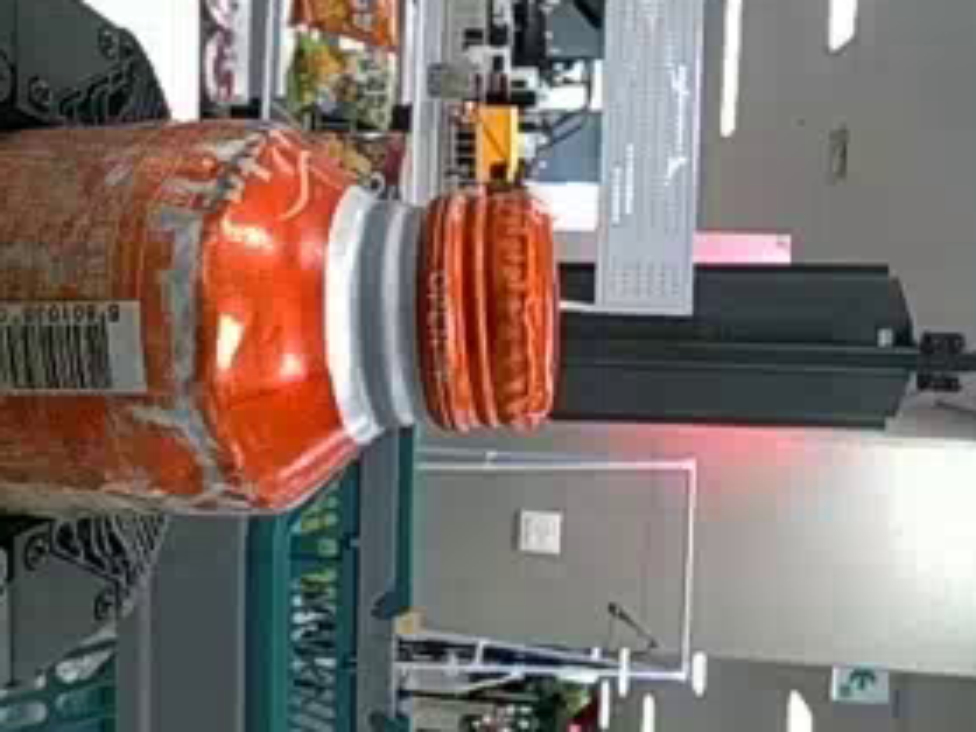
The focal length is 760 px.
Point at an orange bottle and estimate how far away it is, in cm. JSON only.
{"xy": [141, 316], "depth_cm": 11.7}
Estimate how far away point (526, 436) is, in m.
2.323
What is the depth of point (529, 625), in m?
2.322
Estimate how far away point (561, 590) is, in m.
2.310
